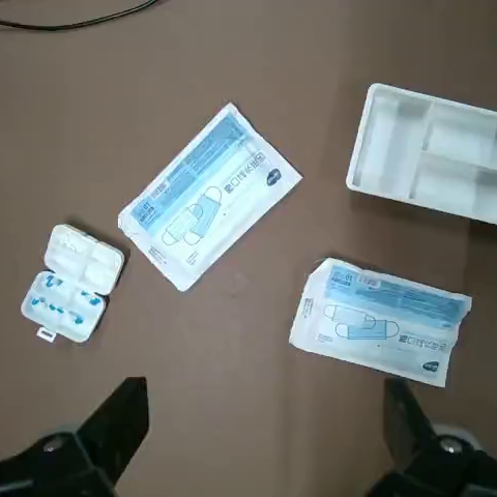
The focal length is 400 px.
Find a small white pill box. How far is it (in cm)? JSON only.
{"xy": [63, 300], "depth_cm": 60.2}
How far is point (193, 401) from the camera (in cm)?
62.7
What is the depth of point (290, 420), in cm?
62.6
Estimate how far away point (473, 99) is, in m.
0.560
